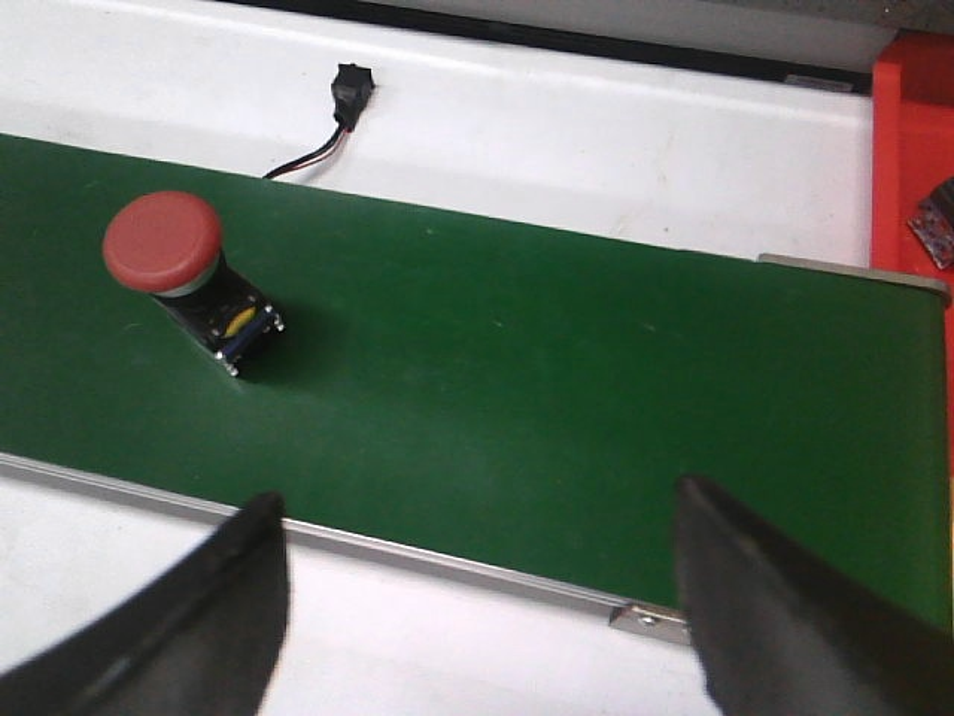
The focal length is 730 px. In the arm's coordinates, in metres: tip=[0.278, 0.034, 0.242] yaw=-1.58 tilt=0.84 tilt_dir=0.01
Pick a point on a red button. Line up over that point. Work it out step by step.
Red button: pixel (164, 237)
Where the gripper would land: (506, 661)
Error right in the picture ≈ -0.100 m
Error up in the picture ≈ 0.110 m
Picture right, in the arm's axes = (cos(yaw), sin(yaw)) = (cos(-1.58), sin(-1.58)) = (-0.009, -1.000)
Picture up, in the arm's axes = (-sin(yaw), cos(yaw)) = (1.000, -0.009)
Move = error right × picture right + error up × picture up = -0.100 × (-0.009, -1.000) + 0.110 × (1.000, -0.009) = (0.111, 0.099) m
New position = tip + move = (0.278, 0.034) + (0.111, 0.099) = (0.389, 0.133) m
Length of the move = √(0.111² + 0.099²) = 0.149 m
Already lined up (within 0.02 m)? 0.149 ≥ 0.02, so no
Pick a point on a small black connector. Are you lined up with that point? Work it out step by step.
Small black connector: pixel (352, 85)
Where the gripper would land: (506, 661)
Error right in the picture ≈ -0.080 m
Error up in the picture ≈ 0.313 m
Picture right, in the arm's axes = (cos(yaw), sin(yaw)) = (cos(-1.58), sin(-1.58)) = (-0.009, -1.000)
Picture up, in the arm's axes = (-sin(yaw), cos(yaw)) = (1.000, -0.009)
Move = error right × picture right + error up × picture up = -0.080 × (-0.009, -1.000) + 0.313 × (1.000, -0.009) = (0.314, 0.077) m
New position = tip + move = (0.278, 0.034) + (0.314, 0.077) = (0.592, 0.111) m
Length of the move = √(0.314² + 0.077²) = 0.323 m
Lined up (within 0.02 m)? 0.323 ≥ 0.02, so no
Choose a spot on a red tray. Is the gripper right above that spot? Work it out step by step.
Red tray: pixel (915, 66)
Where the gripper would land: (506, 661)
Error right in the picture ≈ 0.236 m
Error up in the picture ≈ 0.295 m
Picture right, in the arm's axes = (cos(yaw), sin(yaw)) = (cos(-1.58), sin(-1.58)) = (-0.009, -1.000)
Picture up, in the arm's axes = (-sin(yaw), cos(yaw)) = (1.000, -0.009)
Move = error right × picture right + error up × picture up = 0.236 × (-0.009, -1.000) + 0.295 × (1.000, -0.009) = (0.293, -0.239) m
New position = tip + move = (0.278, 0.034) + (0.293, -0.239) = (0.571, -0.205) m
Length of the move = √(0.293² + (-0.239)²) = 0.378 m
Lined up (within 0.02 m)? 0.378 ≥ 0.02, so no
